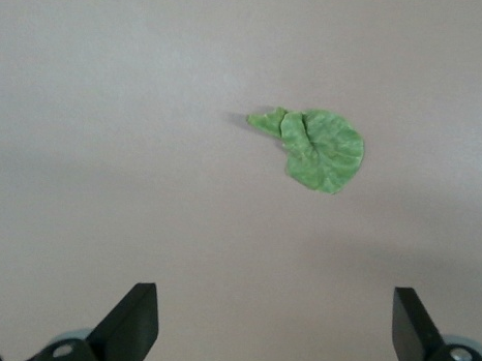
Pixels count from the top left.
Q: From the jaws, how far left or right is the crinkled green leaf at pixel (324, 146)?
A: 1.5 in right.
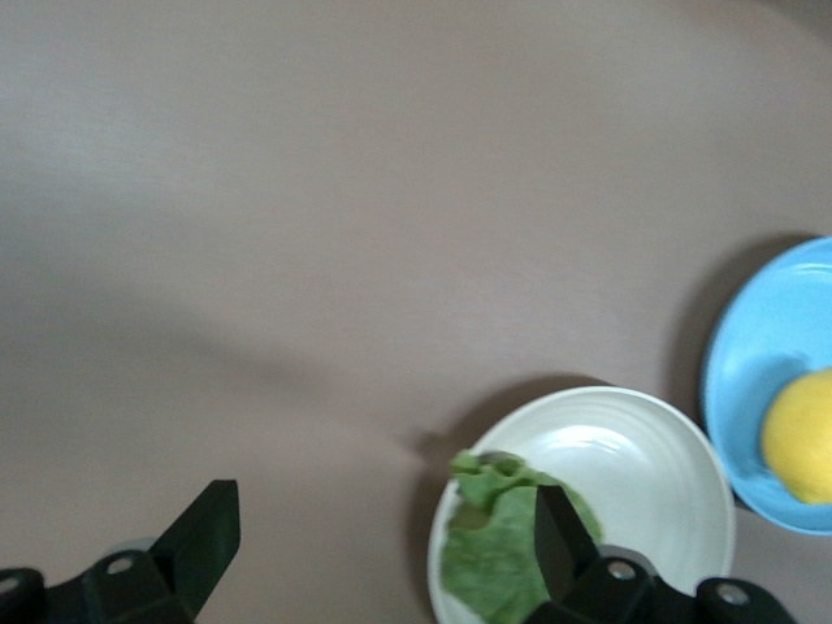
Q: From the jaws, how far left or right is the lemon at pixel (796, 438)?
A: 9.4 in right.
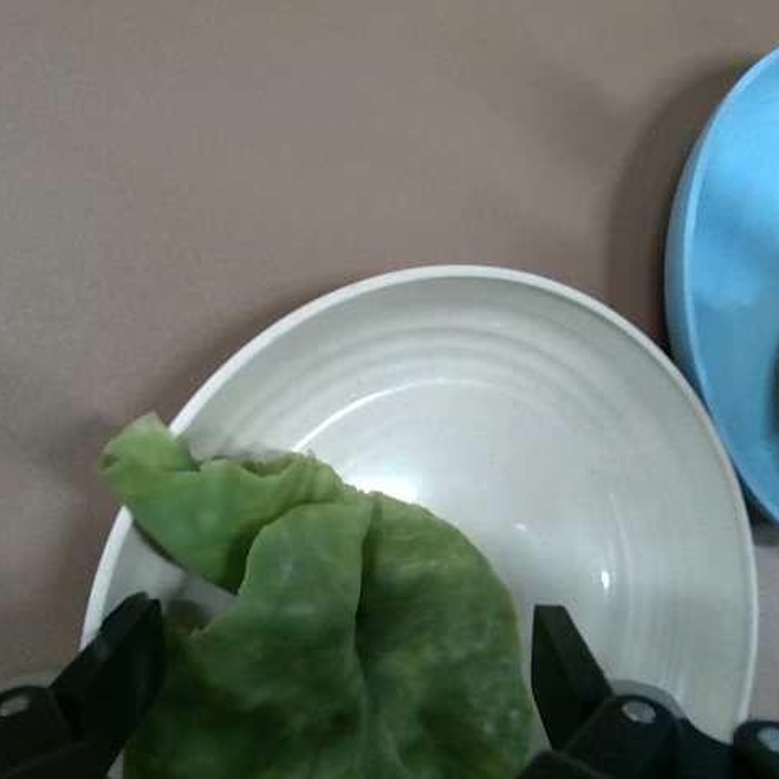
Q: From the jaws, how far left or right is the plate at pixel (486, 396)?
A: 1.5 in right.
